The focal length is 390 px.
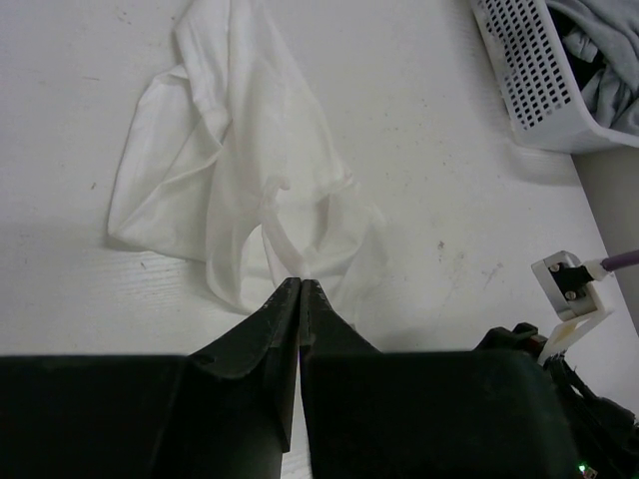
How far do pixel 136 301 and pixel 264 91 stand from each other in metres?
0.221

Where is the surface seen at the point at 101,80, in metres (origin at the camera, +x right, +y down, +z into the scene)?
(-0.159, -0.124, 0.291)

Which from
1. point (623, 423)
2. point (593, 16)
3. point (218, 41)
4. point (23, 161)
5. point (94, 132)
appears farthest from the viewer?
point (593, 16)

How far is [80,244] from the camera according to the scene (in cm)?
25.4

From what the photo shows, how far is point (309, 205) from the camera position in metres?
0.352

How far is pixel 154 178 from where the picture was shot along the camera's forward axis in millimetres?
290

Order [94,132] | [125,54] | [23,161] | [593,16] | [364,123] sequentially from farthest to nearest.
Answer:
1. [593,16]
2. [364,123]
3. [125,54]
4. [94,132]
5. [23,161]

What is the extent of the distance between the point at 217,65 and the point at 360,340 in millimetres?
331

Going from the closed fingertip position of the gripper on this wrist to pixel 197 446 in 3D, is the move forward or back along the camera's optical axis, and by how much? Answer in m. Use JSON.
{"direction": "back", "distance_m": 0.111}

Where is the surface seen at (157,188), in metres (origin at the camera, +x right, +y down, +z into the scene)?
(-0.115, -0.042, 0.289)

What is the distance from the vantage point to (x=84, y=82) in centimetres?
28.4

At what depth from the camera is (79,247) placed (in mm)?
253

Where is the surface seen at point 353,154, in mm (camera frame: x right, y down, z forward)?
(43, -93, 398)

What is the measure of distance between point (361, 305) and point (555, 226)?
0.379 meters

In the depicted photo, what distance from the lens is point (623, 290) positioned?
615 mm

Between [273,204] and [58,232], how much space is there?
0.488 feet

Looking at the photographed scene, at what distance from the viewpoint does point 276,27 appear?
1.295ft

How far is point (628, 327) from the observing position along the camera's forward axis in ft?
1.907

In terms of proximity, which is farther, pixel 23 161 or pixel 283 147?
pixel 283 147

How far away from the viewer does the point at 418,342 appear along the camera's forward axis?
37.1 centimetres

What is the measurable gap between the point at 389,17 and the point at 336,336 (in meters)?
0.525

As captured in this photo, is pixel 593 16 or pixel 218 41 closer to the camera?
pixel 218 41

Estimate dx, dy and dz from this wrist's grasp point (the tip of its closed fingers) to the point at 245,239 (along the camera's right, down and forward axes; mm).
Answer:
(-46, -21, 146)

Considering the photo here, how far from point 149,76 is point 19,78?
0.087 m

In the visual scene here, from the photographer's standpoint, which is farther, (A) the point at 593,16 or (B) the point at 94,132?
(A) the point at 593,16

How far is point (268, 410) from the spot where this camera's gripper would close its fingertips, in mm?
86

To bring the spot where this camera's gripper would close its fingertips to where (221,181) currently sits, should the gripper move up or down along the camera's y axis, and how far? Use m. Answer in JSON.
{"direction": "up", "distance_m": 0.069}
